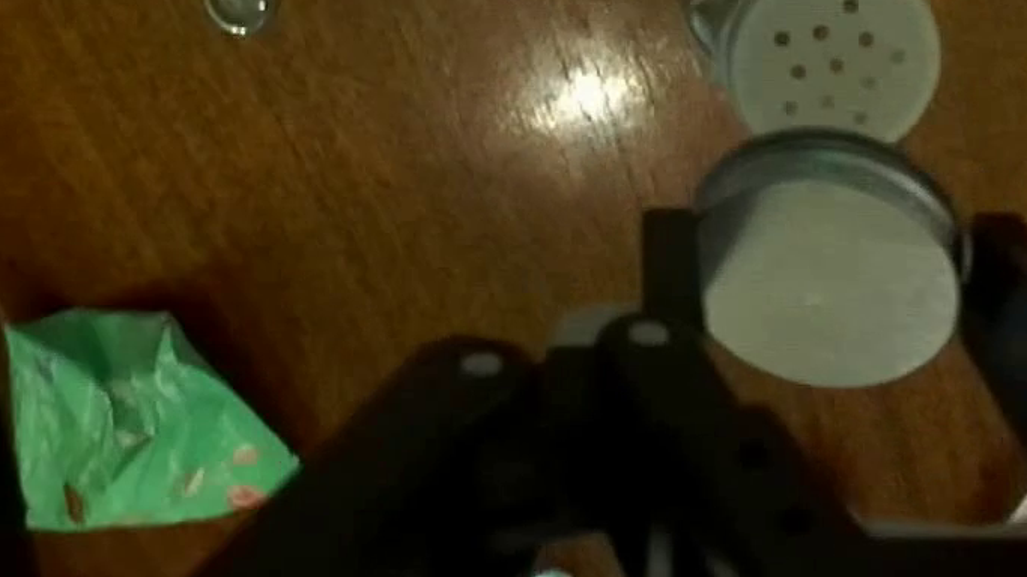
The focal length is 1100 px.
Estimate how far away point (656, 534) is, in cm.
10.6
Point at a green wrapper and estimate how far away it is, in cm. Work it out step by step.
Location: (137, 424)
Edges: (13, 427), (250, 406)
Apparent span = √((250 - 13)² + (427 - 406)²) = 238 px
Actual span ≈ 7.3 cm
Distance from the camera = focal length · actual span / apparent span = 1100 · 7.3 / 238 = 33.7 cm
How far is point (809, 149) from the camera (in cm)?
16.2
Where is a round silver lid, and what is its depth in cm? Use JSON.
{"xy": [829, 283], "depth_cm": 16.3}
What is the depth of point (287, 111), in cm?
31.3
